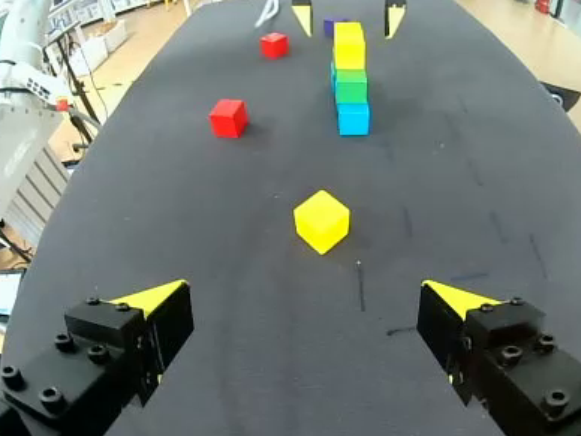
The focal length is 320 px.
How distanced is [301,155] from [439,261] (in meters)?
0.17

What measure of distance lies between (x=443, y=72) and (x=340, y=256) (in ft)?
1.05

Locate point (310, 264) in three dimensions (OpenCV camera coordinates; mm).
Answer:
(15, 35, 240)

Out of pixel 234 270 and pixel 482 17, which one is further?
pixel 482 17

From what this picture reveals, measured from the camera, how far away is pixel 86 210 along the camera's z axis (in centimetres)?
30.4

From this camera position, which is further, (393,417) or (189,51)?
(189,51)

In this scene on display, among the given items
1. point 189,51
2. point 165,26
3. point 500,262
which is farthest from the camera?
point 165,26

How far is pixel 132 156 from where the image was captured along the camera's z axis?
34.6 centimetres

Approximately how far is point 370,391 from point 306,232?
0.13 m

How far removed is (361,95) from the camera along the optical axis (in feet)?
0.95

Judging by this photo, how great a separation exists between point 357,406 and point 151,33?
3.58m

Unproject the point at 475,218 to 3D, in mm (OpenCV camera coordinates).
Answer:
(157, 4, 239)

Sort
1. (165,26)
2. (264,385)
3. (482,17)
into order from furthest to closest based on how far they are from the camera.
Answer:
1. (165,26)
2. (482,17)
3. (264,385)

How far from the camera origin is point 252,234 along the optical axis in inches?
10.33

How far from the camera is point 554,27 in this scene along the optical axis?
7.025 feet

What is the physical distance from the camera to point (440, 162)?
0.28 metres

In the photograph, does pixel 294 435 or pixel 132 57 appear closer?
pixel 294 435

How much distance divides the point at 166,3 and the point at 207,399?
15.094 ft

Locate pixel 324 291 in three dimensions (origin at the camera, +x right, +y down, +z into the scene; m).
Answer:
(0.024, 0.054, 0.226)

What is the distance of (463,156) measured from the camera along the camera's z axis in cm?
28.0

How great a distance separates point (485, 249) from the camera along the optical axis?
0.22 metres

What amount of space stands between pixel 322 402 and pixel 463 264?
0.14 m

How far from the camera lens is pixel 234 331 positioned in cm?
21.5
